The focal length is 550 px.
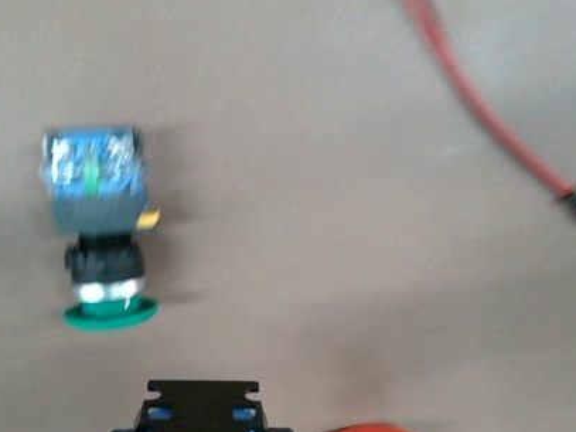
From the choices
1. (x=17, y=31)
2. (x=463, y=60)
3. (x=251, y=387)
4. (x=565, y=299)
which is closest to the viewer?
(x=251, y=387)

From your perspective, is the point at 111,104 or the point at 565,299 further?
the point at 565,299

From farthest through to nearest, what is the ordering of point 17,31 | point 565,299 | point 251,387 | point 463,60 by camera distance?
point 565,299, point 463,60, point 17,31, point 251,387

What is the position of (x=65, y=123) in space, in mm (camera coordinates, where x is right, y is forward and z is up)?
(-92, 222, 38)

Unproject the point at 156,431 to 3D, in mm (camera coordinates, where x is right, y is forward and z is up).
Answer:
(-33, 133, -55)

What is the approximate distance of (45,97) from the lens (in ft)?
0.717

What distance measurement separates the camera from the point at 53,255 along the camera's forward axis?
0.230 meters

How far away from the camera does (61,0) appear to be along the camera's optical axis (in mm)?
213

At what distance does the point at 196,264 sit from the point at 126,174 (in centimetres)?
5.5

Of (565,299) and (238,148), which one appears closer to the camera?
(238,148)

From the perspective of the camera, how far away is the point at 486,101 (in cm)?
24.1

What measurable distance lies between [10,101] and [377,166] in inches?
6.09

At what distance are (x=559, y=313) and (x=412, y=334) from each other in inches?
2.73

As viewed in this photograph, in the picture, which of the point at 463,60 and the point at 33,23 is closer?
the point at 33,23

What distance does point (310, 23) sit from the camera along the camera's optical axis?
22.7cm

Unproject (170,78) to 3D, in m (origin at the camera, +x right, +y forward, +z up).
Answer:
(-0.048, 0.224, 0.056)

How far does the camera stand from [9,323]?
232 mm

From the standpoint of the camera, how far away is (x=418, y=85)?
237 millimetres

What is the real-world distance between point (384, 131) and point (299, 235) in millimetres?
57

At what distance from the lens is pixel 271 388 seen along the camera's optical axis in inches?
9.95

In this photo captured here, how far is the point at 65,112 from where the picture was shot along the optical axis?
221 mm

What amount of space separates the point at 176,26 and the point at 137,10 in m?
0.016
